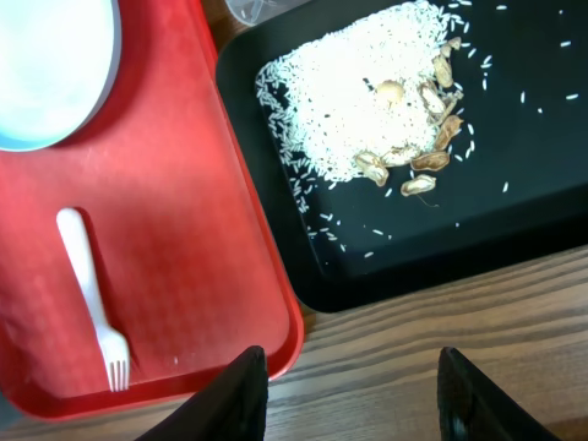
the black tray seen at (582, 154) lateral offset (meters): right by 0.149
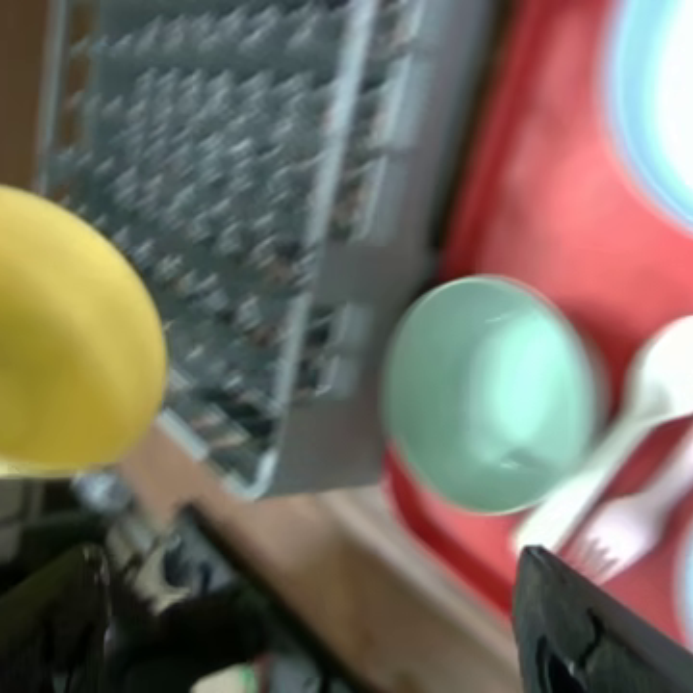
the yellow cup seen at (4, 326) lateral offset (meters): left by 0.087
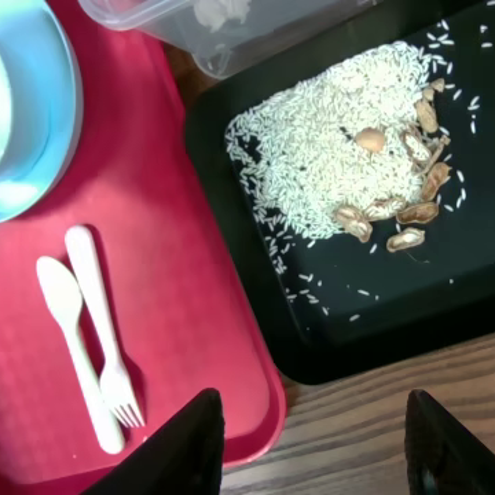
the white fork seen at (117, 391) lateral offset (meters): left by 0.148
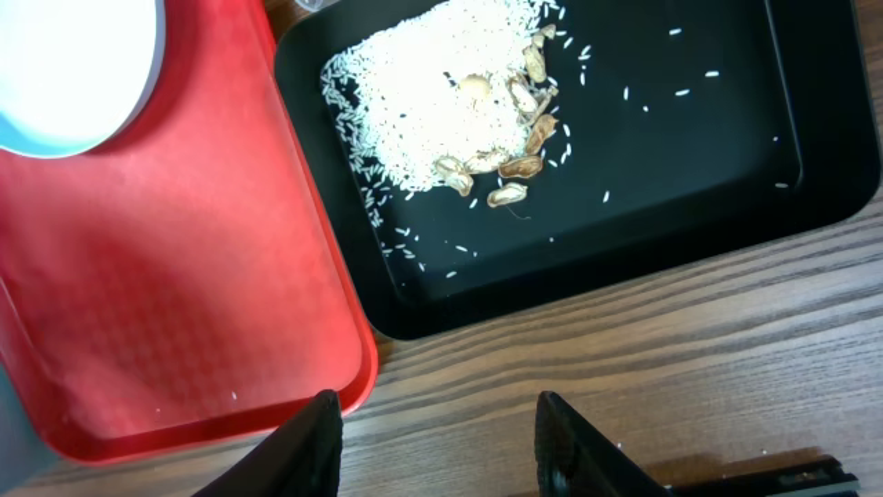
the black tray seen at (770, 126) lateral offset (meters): right by 0.183
